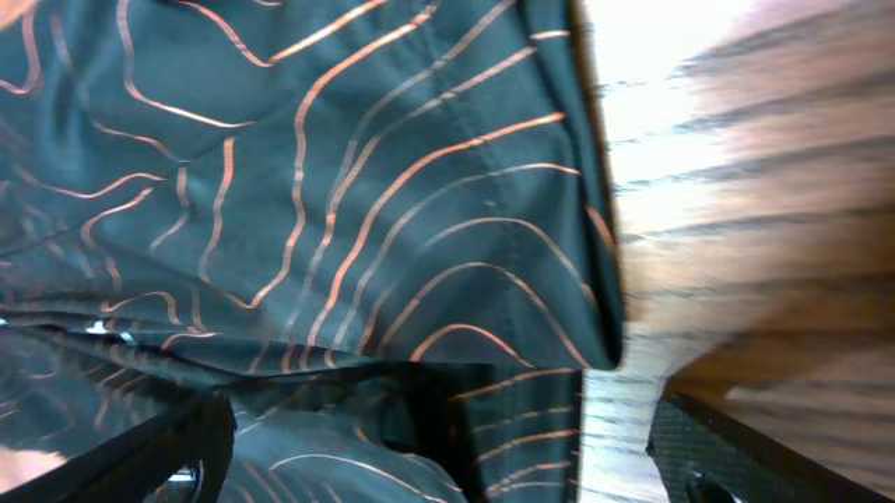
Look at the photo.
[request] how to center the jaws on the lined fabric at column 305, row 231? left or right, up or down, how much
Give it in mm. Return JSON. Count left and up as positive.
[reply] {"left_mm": 41, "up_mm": 21}
